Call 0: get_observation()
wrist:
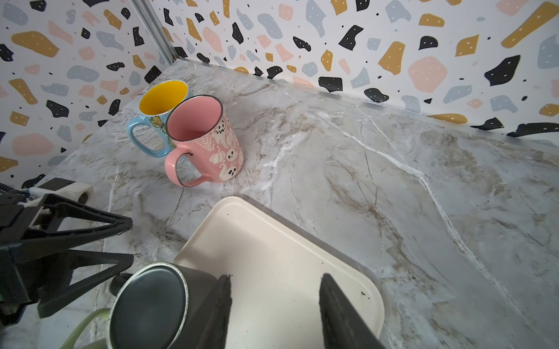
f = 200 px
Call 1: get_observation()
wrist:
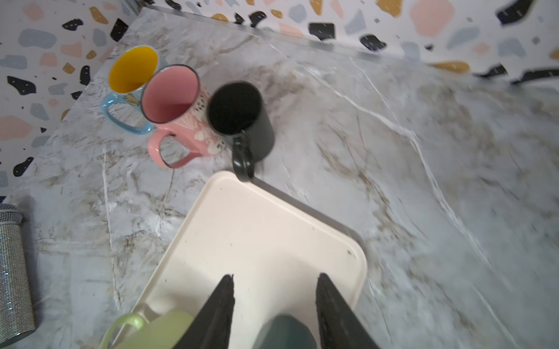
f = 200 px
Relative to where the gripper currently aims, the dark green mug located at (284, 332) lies 0.5 inches to the right and 7.3 inches down.
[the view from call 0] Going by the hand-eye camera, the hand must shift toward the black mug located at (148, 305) down.
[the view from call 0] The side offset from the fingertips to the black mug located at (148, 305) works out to 4.8 inches to the left.
